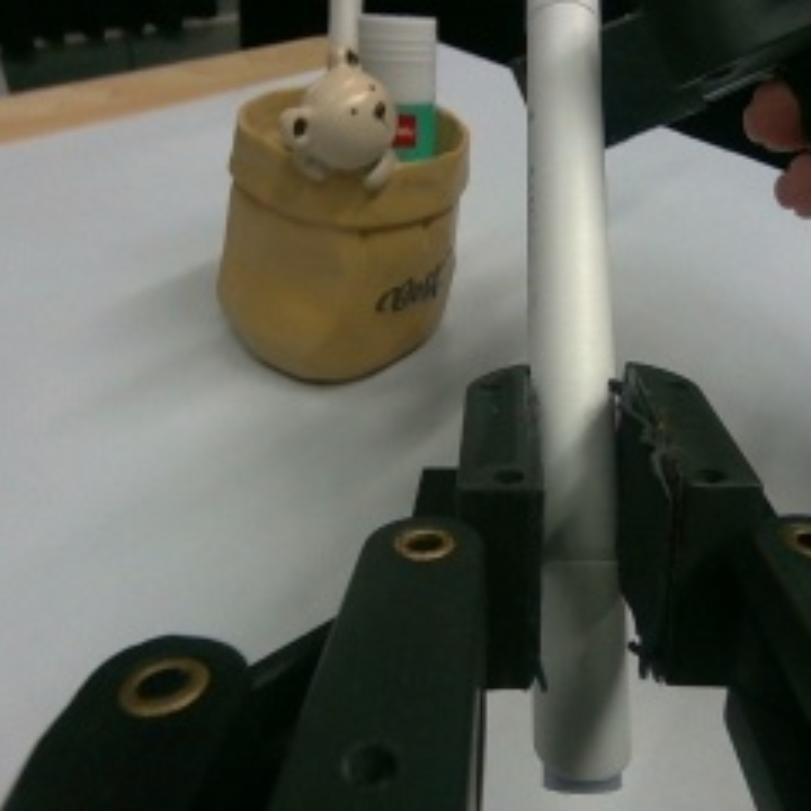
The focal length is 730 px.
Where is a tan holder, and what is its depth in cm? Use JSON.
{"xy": [339, 258], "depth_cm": 22.3}
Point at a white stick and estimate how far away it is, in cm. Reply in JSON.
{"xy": [582, 711], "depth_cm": 8.5}
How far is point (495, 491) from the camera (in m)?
0.070
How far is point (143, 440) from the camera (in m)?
0.220
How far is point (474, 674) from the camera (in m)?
0.054
